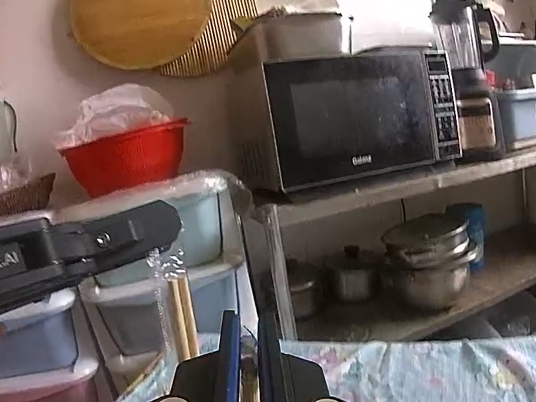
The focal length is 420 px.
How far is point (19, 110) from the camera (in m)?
0.983
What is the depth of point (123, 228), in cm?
15.1
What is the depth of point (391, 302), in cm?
106.4
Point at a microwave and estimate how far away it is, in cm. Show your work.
Location: (337, 117)
Endpoints: (337, 54), (349, 181)
Size in pixels = √((349 - 337)² + (181 - 54)²) = 128 px
Physical size ≈ 26.2 cm
Distance = focal length × physical size / size in pixels = 420 × 26.2 / 128 = 86.0 cm
